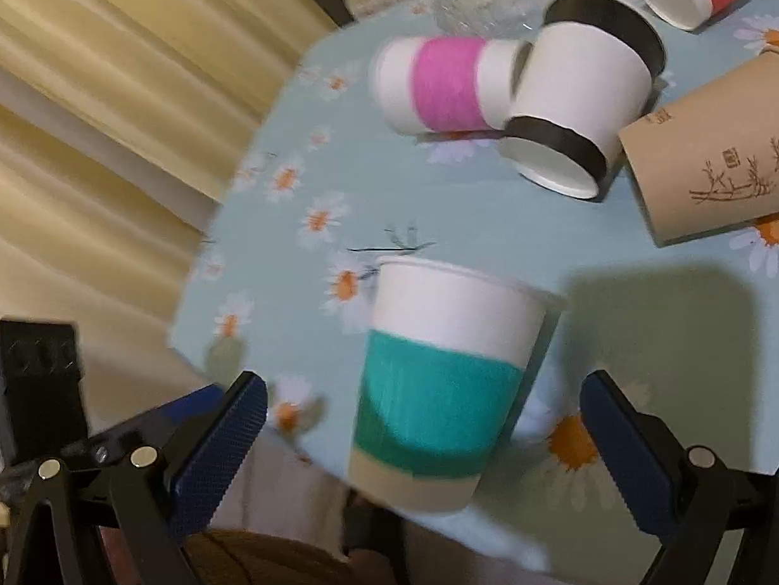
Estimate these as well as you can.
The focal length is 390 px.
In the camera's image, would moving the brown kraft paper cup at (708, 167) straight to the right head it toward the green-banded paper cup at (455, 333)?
No
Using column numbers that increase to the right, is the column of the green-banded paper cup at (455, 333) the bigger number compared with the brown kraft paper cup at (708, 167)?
No
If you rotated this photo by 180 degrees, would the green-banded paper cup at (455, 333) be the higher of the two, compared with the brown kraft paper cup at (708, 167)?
Yes
